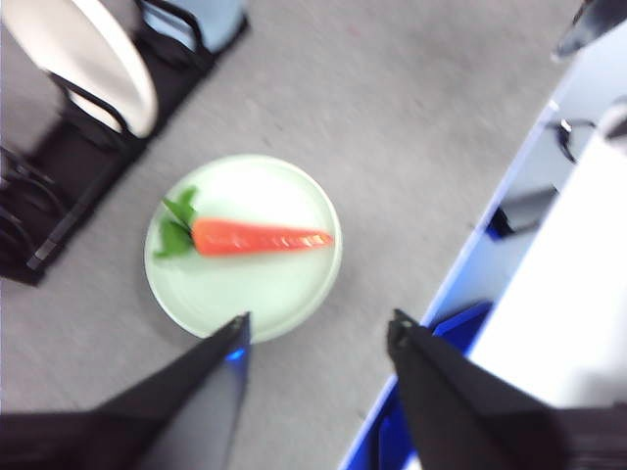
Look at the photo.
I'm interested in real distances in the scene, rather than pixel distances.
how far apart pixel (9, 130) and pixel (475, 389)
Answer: about 65.4 cm
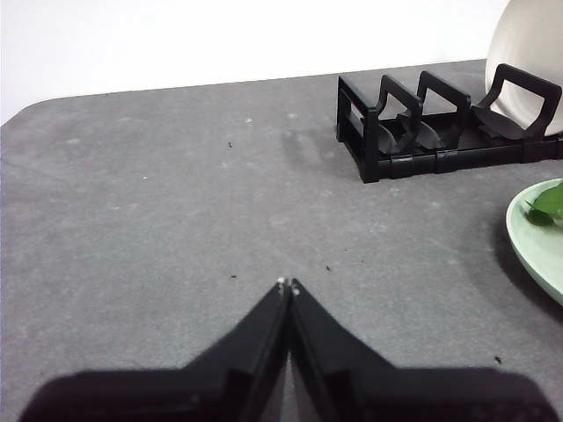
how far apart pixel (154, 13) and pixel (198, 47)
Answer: about 8.4 cm
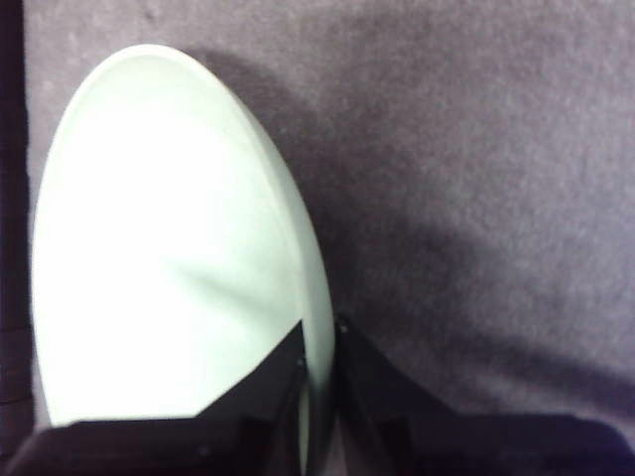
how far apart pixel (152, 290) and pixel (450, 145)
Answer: about 14.7 cm
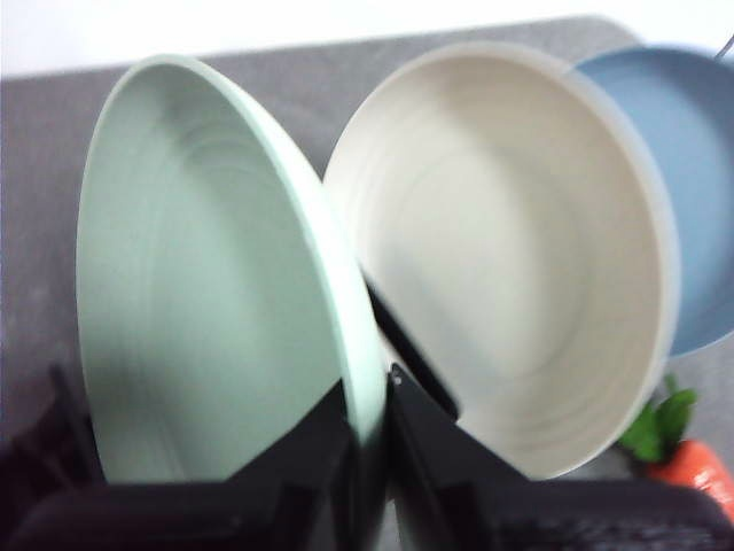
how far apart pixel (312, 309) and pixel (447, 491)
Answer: about 9.2 cm
